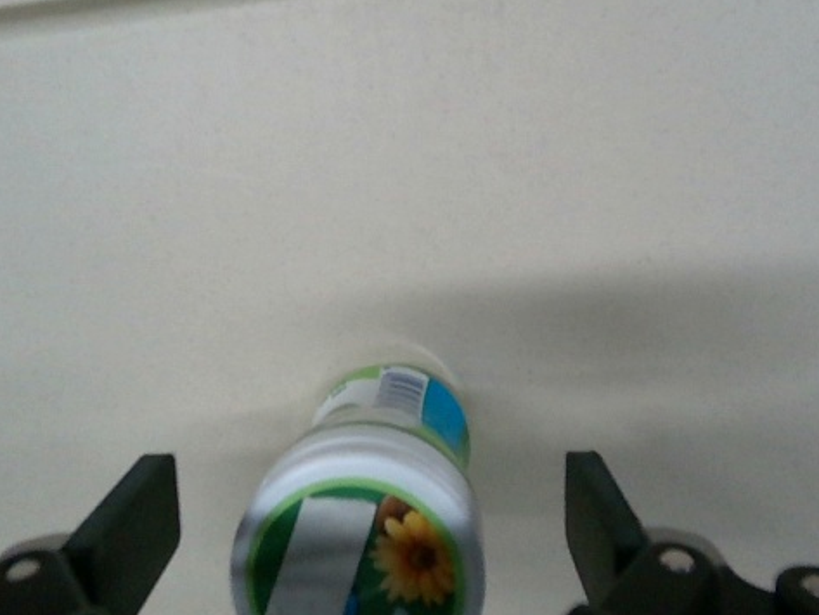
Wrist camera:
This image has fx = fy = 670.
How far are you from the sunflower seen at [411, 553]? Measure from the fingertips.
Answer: About 2.3 cm.
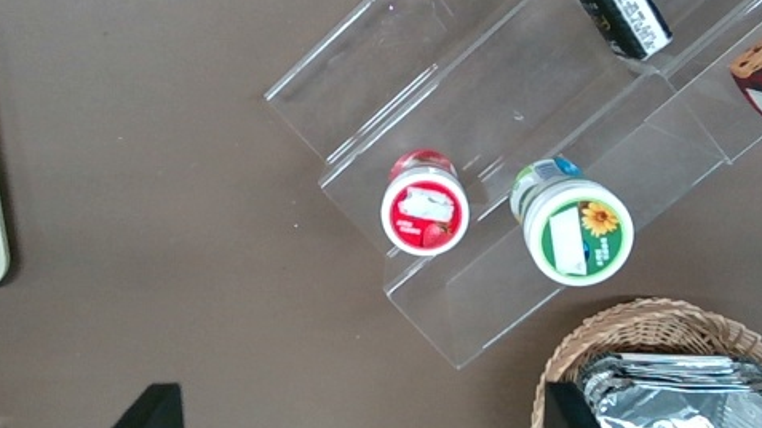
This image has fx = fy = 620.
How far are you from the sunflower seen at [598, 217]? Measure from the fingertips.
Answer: About 19.9 cm.
